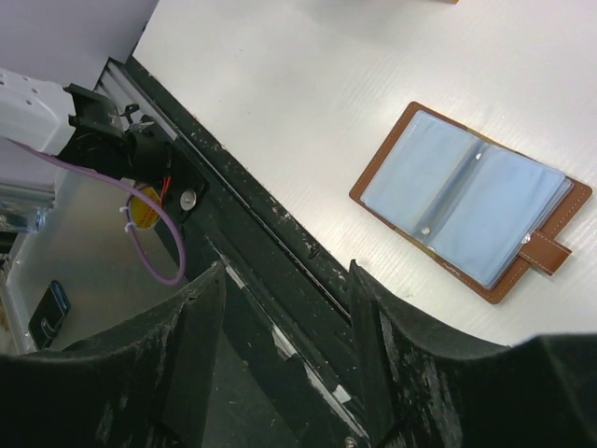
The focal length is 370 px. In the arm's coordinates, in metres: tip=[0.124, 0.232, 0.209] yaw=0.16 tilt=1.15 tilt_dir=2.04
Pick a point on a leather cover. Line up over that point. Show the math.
Leather cover: pixel (544, 254)
Spot straight below the gripper: (423, 283)
Offset right in the picture ≈ 0.090 m
Offset up in the picture ≈ 0.017 m
Picture right, in the arm's axes = (cos(yaw), sin(yaw)) = (cos(0.16), sin(0.16)) = (0.987, 0.159)
Picture up, in the arm's axes = (-sin(yaw), cos(yaw)) = (-0.159, 0.987)
Move = offset right × picture right + offset up × picture up = 0.090 × (0.987, 0.159) + 0.017 × (-0.159, 0.987) = (0.086, 0.031) m
New position = tip + move = (0.124, 0.232) + (0.086, 0.031) = (0.210, 0.263) m
Distance to move = √(0.086² + 0.031²) = 0.091 m
Already lined up (within 0.02 m)? 0.091 ≥ 0.02, so no
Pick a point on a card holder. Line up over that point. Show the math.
Card holder: pixel (481, 207)
Spot straight below the gripper: (423, 283)
Offset right in the picture ≈ 0.053 m
Offset up in the picture ≈ 0.055 m
Picture right, in the arm's axes = (cos(yaw), sin(yaw)) = (cos(0.16), sin(0.16)) = (0.987, 0.159)
Picture up, in the arm's axes = (-sin(yaw), cos(yaw)) = (-0.159, 0.987)
Move = offset right × picture right + offset up × picture up = 0.053 × (0.987, 0.159) + 0.055 × (-0.159, 0.987) = (0.044, 0.063) m
New position = tip + move = (0.124, 0.232) + (0.044, 0.063) = (0.168, 0.295) m
Distance to move = √(0.044² + 0.063²) = 0.077 m
Already lined up (within 0.02 m)? 0.077 ≥ 0.02, so no
